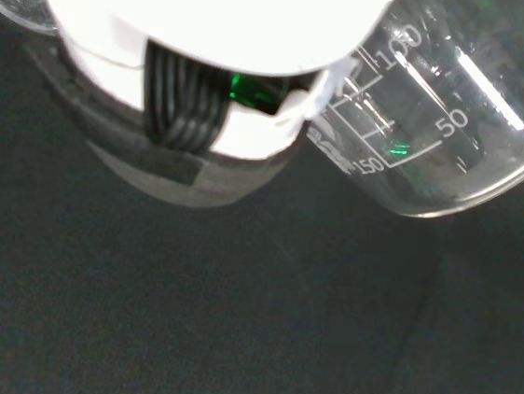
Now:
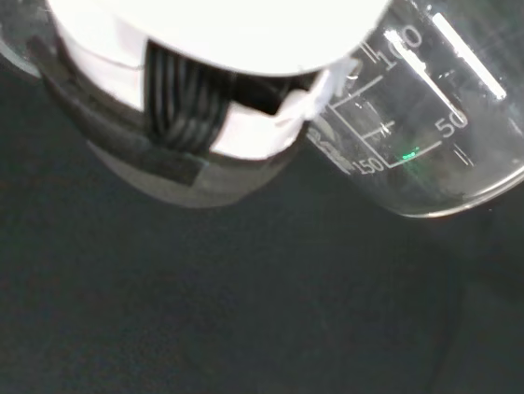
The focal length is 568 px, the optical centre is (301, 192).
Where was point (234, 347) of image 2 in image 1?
[214, 317]
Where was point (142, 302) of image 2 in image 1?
[124, 272]
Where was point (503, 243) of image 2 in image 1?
[477, 221]
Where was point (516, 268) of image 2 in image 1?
[488, 246]
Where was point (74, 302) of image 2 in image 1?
[55, 270]
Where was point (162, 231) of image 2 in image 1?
[146, 201]
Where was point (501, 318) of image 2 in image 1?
[470, 294]
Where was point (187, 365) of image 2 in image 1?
[167, 334]
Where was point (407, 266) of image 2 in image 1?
[385, 242]
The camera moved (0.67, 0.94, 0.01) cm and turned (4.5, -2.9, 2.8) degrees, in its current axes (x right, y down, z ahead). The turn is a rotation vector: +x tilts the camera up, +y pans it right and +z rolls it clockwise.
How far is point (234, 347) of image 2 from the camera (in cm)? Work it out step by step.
Same point in image 1: (214, 317)
Lens distortion: small
With the camera's turn undone = (214, 317) rotated by (-4.5, 2.9, -2.8) degrees = (249, 367)
Parallax in y = 367 - 347 = 20 px
Pixels from centre = 367 - 192 = 175 px
Depth = (focal length * move down - pixels from centre * move ahead) / parallax = (568 * 0.94 - 175 * 0.01) / 20 = (533.92 - 1.75) / 20 = 532.17 / 20 = 26.6 cm
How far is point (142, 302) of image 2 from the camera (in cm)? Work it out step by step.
Same point in image 1: (124, 272)
Lens distortion: small
With the camera's turn undone = (124, 272) rotated by (-4.5, 2.9, -2.8) degrees = (158, 325)
Parallax in y = 325 - 302 = 23 px
Pixels from centre = 325 - 192 = 133 px
Depth = (focal length * move down - pixels from centre * move ahead) / parallax = (568 * 0.94 - 133 * 0.01) / 23 = (533.92 - 1.33) / 23 = 532.59 / 23 = 23.2 cm
